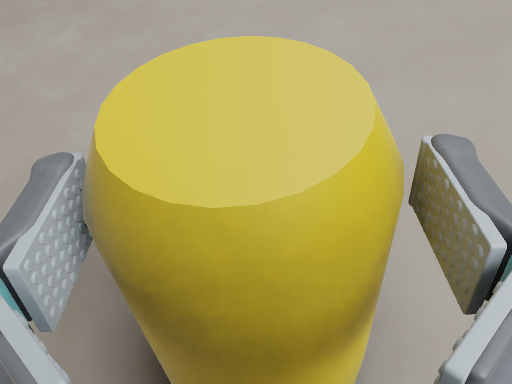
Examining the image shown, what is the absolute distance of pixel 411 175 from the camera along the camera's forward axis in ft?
0.847

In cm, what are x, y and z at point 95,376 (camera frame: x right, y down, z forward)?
(-6.8, 7.8, 19.0)

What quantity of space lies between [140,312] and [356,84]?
3.28 inches

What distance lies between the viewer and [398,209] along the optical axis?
0.374 ft

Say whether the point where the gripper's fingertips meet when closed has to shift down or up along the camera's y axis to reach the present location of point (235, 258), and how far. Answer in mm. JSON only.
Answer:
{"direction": "down", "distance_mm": 19}

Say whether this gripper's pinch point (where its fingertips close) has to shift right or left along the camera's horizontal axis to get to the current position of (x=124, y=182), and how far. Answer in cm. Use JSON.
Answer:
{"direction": "left", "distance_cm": 2.7}

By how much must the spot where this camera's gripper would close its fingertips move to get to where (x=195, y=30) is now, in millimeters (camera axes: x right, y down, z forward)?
(-53, -138, 262)

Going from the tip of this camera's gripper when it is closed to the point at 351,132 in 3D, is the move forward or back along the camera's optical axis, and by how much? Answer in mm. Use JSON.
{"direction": "back", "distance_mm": 33}

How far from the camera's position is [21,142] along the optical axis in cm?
30.5

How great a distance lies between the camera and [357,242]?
0.101 metres

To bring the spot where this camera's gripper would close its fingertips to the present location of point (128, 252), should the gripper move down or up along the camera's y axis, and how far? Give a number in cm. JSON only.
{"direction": "down", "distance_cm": 1.9}

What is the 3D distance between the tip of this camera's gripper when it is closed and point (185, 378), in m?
0.069

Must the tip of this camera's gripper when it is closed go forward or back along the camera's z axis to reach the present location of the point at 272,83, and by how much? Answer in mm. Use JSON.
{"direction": "back", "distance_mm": 18}

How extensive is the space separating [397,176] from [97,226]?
0.075m

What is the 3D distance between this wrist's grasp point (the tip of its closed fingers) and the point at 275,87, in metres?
0.030

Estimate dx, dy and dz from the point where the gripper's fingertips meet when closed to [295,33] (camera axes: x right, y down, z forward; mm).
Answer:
(34, -130, 246)

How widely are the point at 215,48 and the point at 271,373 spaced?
0.313 feet

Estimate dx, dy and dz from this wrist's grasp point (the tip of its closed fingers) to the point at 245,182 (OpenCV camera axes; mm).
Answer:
(-1, 3, -42)

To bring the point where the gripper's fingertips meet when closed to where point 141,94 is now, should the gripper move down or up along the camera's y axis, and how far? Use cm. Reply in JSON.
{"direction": "up", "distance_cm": 2.1}

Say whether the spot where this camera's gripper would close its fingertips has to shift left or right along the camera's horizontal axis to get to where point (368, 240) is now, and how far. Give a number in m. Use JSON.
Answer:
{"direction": "right", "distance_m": 0.027}
